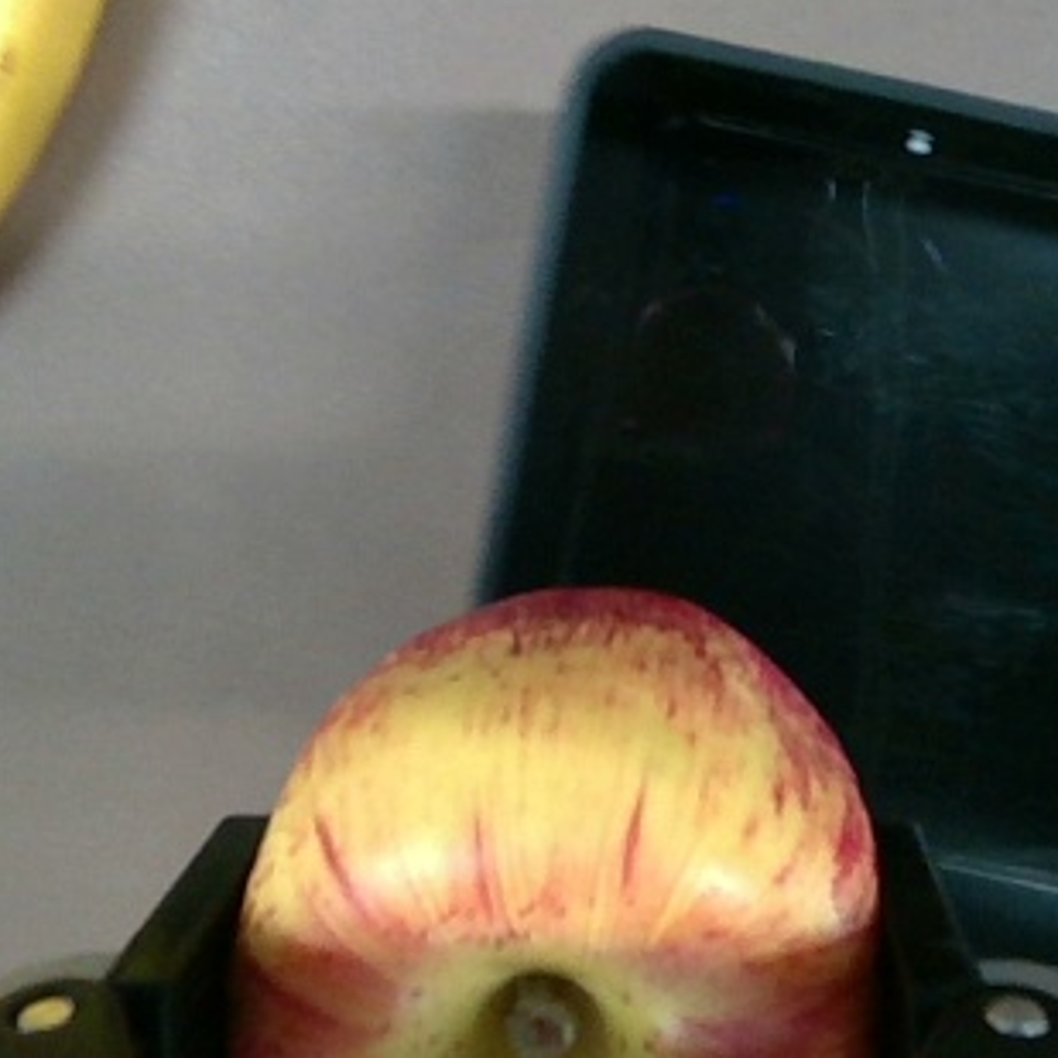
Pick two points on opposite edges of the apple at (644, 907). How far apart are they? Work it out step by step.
Real size ≈ 6.0 cm
Endpoints: (244, 907), (874, 907)
Size in pixels = 874 - 244 = 630 px
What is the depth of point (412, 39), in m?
0.335
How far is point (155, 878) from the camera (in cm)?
38.4
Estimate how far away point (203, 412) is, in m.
0.357
